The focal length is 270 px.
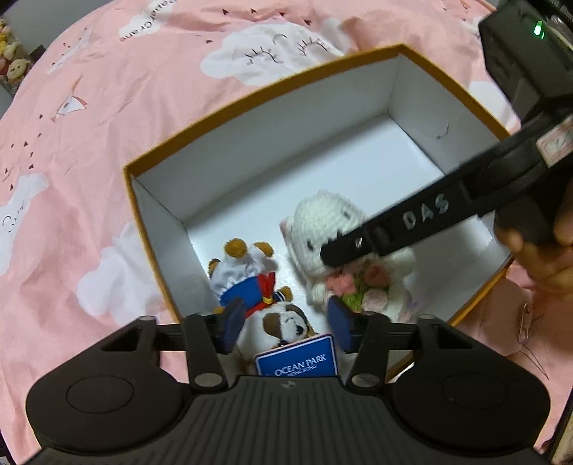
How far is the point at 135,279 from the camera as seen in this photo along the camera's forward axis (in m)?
0.231

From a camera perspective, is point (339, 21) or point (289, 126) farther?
point (339, 21)

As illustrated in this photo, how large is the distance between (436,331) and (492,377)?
3.1 cm

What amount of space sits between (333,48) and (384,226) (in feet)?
1.130

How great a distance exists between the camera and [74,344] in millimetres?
167

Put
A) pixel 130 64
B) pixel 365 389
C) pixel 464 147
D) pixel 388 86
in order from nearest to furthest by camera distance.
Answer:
pixel 365 389, pixel 464 147, pixel 388 86, pixel 130 64

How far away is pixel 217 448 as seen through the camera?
0.038 meters

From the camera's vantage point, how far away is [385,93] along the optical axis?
26.7 cm

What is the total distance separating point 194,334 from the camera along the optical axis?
8.4cm

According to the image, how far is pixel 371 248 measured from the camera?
13.3 cm

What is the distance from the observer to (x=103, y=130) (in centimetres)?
29.1

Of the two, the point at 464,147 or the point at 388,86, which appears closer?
the point at 464,147

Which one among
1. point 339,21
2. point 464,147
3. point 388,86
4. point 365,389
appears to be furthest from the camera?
point 339,21

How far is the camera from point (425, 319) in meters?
0.089

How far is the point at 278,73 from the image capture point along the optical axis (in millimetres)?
310

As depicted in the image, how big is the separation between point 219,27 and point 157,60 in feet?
0.458

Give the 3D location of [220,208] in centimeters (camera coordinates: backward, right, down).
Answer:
(-27.5, -7.3, -3.1)

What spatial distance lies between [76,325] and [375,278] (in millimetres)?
262

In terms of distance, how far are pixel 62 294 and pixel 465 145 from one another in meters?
0.450

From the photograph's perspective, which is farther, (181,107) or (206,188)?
(181,107)

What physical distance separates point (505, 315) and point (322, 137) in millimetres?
270

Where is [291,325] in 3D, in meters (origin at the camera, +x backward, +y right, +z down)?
(-0.179, 0.002, 0.061)

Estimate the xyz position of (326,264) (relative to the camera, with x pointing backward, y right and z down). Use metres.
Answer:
(-0.162, 0.023, 0.016)
